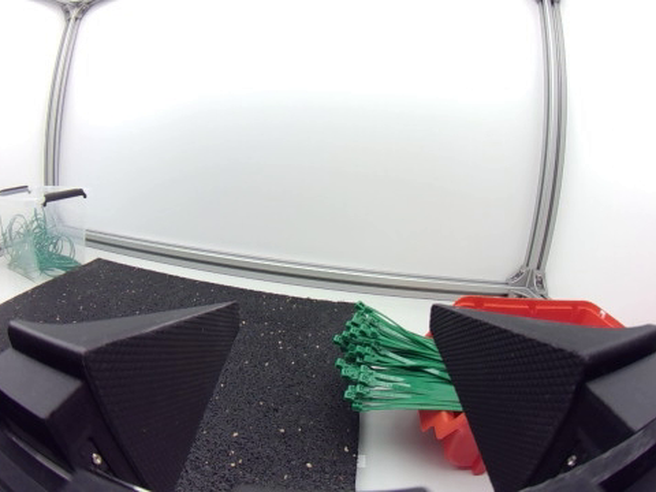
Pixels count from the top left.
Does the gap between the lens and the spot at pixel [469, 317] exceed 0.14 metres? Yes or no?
no
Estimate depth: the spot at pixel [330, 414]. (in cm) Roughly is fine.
28
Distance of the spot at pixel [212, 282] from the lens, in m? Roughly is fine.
0.59
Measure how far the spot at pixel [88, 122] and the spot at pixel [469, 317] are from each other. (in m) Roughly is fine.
0.99
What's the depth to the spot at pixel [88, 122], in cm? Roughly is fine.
64
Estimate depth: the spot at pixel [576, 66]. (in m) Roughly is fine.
0.39
